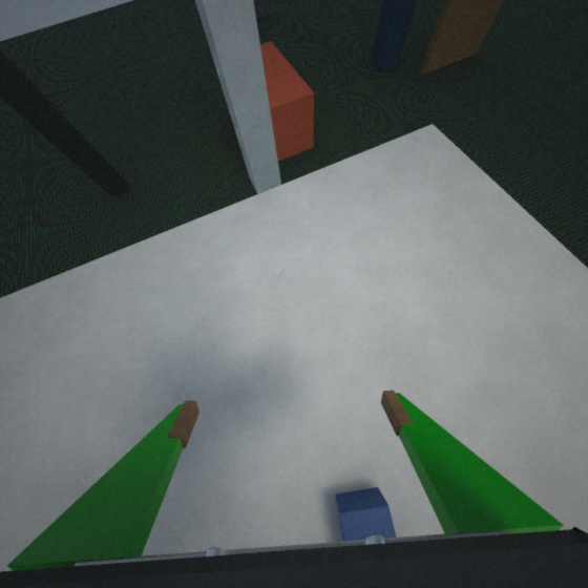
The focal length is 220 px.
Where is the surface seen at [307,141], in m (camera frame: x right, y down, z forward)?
(0.084, -0.976, 1.398)

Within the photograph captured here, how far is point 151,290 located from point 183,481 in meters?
0.223

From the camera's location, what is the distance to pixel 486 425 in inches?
8.59

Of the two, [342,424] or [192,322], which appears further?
[192,322]

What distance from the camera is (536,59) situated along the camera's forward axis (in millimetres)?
1613

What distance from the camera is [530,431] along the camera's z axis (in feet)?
0.703

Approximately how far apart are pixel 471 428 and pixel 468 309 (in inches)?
4.99

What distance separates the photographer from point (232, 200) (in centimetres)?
135.3

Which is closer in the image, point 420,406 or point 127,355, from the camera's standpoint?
point 420,406

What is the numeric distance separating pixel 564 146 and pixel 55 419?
94.84 inches

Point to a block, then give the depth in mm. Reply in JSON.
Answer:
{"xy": [364, 515], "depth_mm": 178}

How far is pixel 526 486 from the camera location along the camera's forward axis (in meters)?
0.200

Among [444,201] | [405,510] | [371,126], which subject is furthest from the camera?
[371,126]

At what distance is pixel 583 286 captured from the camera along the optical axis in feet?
0.848

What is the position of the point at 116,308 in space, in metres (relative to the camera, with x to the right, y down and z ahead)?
(-0.237, 0.019, 0.291)

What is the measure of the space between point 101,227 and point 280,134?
4.041 ft

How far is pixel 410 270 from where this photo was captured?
0.920 ft

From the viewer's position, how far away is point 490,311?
25.6 cm
